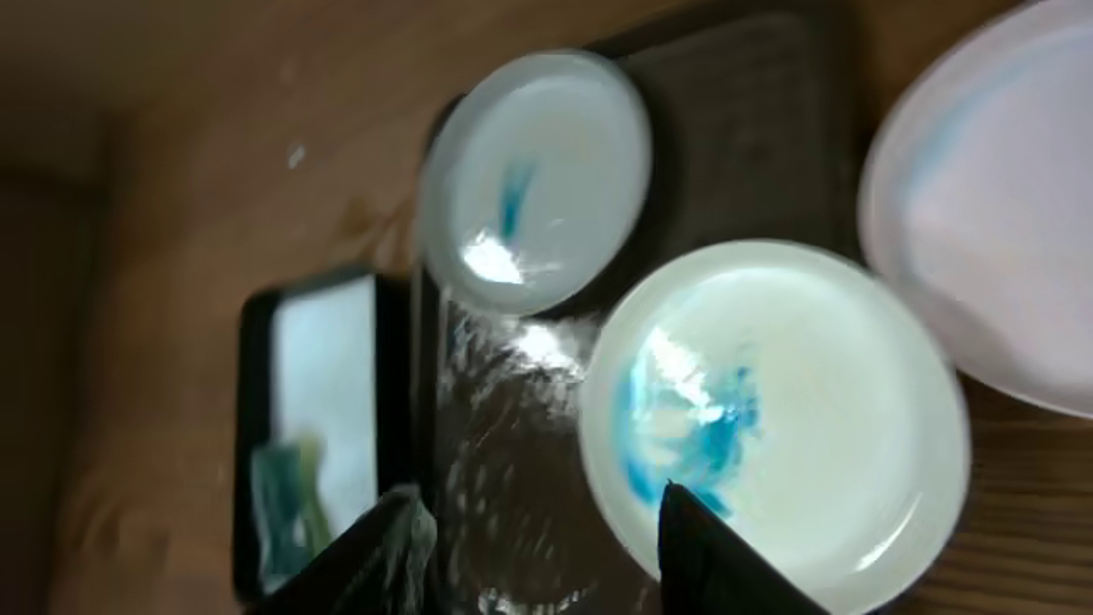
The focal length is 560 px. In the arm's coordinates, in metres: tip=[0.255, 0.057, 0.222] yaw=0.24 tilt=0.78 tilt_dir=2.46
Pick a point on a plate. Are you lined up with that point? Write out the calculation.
Plate: pixel (772, 392)
Going straight down, the gripper lands at: (767, 435)
Error right in the picture ~ 0.004 m
Error up in the picture ~ 0.023 m
Picture right, in the arm's axes = (cos(yaw), sin(yaw)) = (cos(0.24), sin(0.24)) = (0.971, 0.238)
Picture up, in the arm's axes = (-sin(yaw), cos(yaw)) = (-0.238, 0.971)
Move = error right * picture right + error up * picture up = 0.004 * (0.971, 0.238) + 0.023 * (-0.238, 0.971) = (-0.002, 0.023) m
Goal = tip + move = (0.255, 0.057) + (-0.002, 0.023) = (0.253, 0.080) m
Distance to move = sqrt((-0.002)**2 + 0.023**2) = 0.023 m
Lined up (within 0.02 m)? 0.023 >= 0.02, so no
